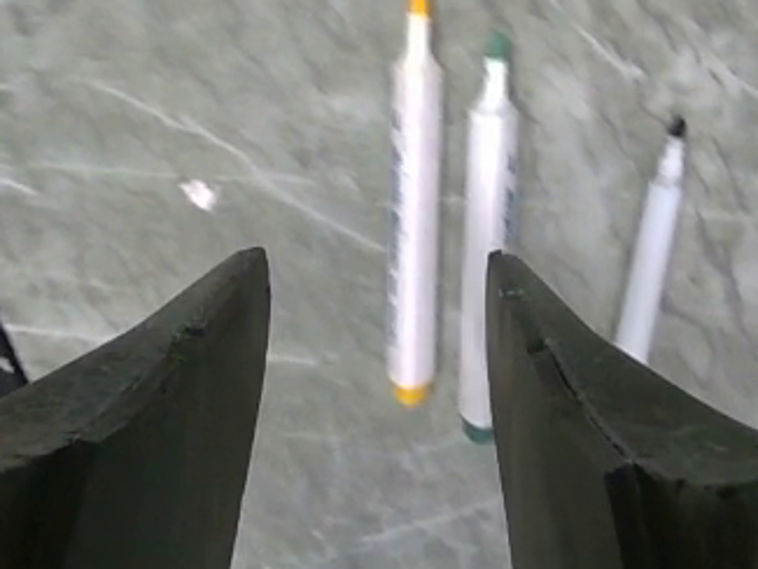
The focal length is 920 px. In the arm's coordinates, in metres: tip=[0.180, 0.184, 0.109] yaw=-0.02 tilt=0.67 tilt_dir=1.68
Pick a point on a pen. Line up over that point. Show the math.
Pen: at (493, 117)
Spot straight below the gripper: (419, 160)
Error right in the picture: about 0.019 m
Error up in the picture: about 0.011 m
Picture right, in the arm's axes = (cos(yaw), sin(yaw)) = (cos(-0.02), sin(-0.02)) = (1.000, -0.020)
Picture up, in the arm's axes = (-sin(yaw), cos(yaw)) = (0.020, 1.000)
Move = error right * picture right + error up * picture up = 0.019 * (1.000, -0.020) + 0.011 * (0.020, 1.000) = (0.019, 0.011) m
New position = tip + move = (0.180, 0.184) + (0.019, 0.011) = (0.199, 0.195) m
Length of the move = sqrt(0.019^2 + 0.011^2) = 0.022 m
Lined up already (within 0.02 m)? 0.022 >= 0.02, so no
